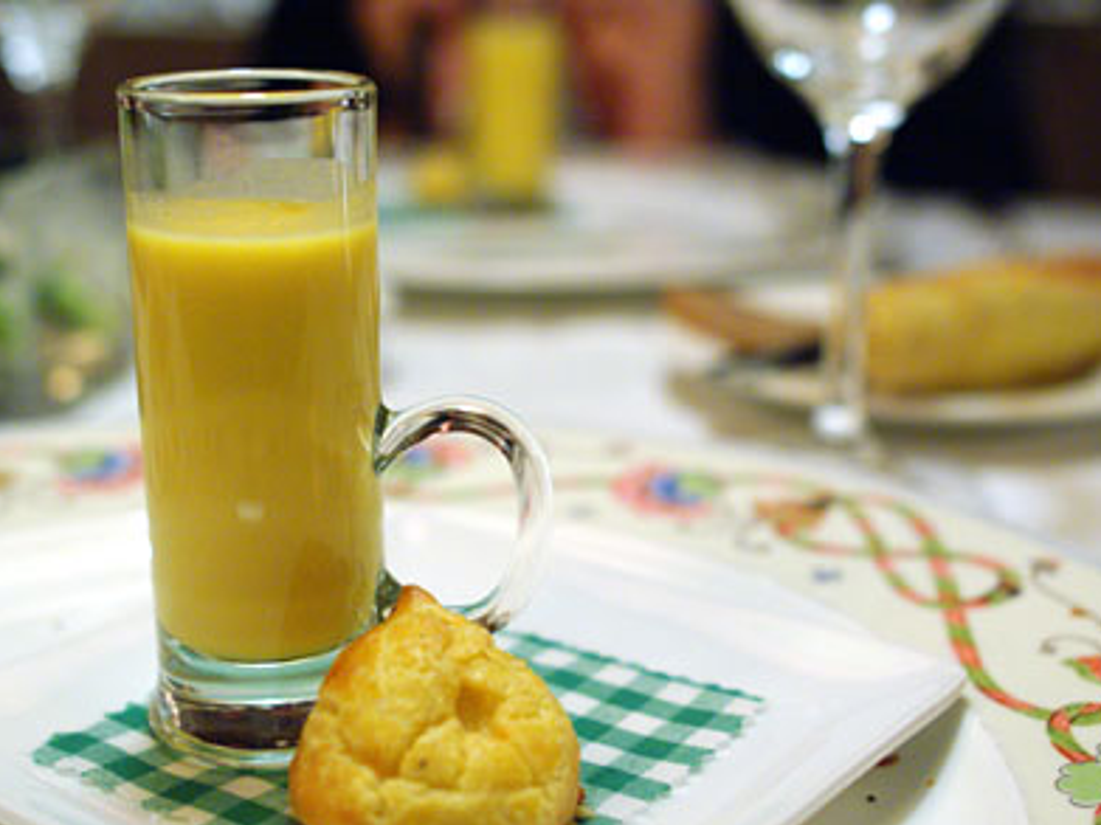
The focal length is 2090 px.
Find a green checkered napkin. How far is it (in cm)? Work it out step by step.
Pixel: (612, 778)
Opposite edges: (38, 761), (758, 710)
Size in pixels = √((758 − 38)² + (761 − 710)²) = 722 px
Physical size ≈ 11.0 cm
Distance = focal length × physical size / size in pixels = 2090 × 11.0 / 722 = 31.8 cm
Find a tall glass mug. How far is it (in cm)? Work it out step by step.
Pixel: (271, 398)
Opposite edges: (249, 71), (288, 758)
Size in pixels = √((288 − 249)² + (758 − 71)²) = 688 px
Physical size ≈ 10.6 cm
Distance = focal length × physical size / size in pixels = 2090 × 10.6 / 688 = 32.2 cm
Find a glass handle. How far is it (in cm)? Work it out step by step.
Pixel: (525, 488)
Opposite edges: (446, 398), (527, 601)
Size in pixels = √((527 − 446)² + (601 − 398)²) = 219 px
Physical size ≈ 3.5 cm
Distance = focal length × physical size / size in pixels = 2090 × 3.5 / 219 = 33.4 cm
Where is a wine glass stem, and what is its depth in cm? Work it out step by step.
Pixel: (848, 288)
Opposite edges: (843, 449), (854, 125)
Size in pixels = √((854 − 843)² + (449 − 125)²) = 324 px
Physical size ≈ 7.5 cm
Distance = focal length × physical size / size in pixels = 2090 × 7.5 / 324 = 48.4 cm
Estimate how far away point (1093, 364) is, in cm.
54.4
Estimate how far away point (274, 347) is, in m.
0.318
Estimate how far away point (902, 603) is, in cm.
37.8
